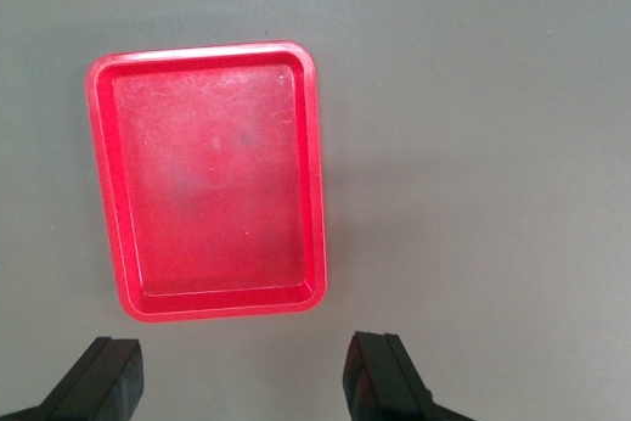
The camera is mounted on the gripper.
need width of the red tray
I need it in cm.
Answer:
Around 26.2cm across.
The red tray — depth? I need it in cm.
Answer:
Maybe 57.6cm.
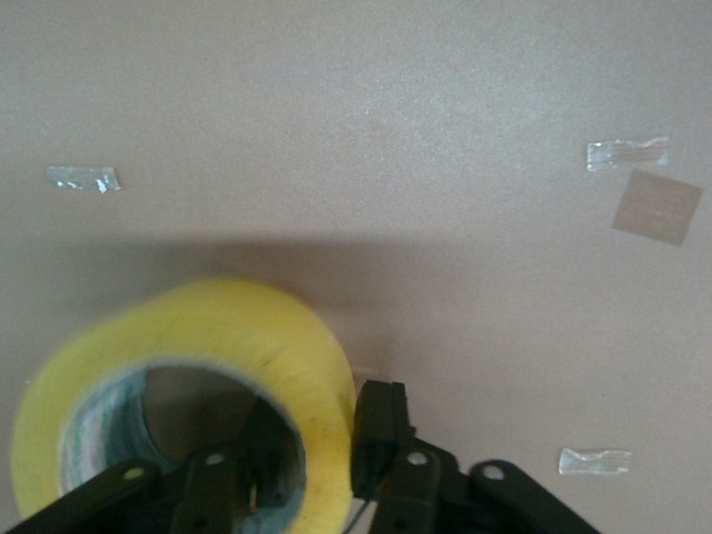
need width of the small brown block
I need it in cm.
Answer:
Around 2.9cm across.
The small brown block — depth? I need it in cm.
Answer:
Maybe 16.6cm.
